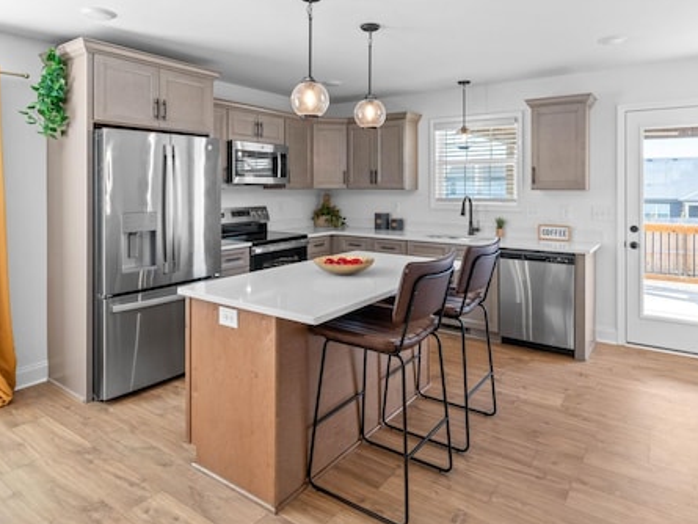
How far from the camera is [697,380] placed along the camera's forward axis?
3.69 meters

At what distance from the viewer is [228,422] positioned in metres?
2.43

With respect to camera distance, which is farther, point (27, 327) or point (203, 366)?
point (27, 327)

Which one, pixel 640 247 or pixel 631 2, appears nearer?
pixel 631 2

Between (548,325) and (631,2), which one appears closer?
(631,2)

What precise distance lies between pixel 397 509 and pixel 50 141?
329cm

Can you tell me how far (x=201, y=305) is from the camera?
97.5 inches

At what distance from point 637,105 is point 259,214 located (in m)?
3.68

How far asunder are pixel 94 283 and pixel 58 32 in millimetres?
1685

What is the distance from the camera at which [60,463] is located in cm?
269

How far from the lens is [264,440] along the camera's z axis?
7.49 ft

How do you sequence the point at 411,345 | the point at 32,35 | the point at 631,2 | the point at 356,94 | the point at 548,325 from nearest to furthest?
1. the point at 411,345
2. the point at 631,2
3. the point at 32,35
4. the point at 548,325
5. the point at 356,94

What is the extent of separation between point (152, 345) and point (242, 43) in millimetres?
2266

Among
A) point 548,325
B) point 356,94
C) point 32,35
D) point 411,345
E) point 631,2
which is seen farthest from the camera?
point 356,94

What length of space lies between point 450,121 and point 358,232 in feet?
5.05

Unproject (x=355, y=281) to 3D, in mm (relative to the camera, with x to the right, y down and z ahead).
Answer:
(35, 99, 2651)

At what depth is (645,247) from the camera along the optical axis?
4.28 m

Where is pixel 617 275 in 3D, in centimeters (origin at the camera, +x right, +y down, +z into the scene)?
(238, 11, 444)

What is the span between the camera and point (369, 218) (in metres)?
5.99

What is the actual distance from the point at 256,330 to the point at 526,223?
3491 mm

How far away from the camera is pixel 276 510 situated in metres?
2.27

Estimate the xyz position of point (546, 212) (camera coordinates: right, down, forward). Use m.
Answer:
(1.90, -0.48, 4.79)

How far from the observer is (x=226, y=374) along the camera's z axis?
240 cm
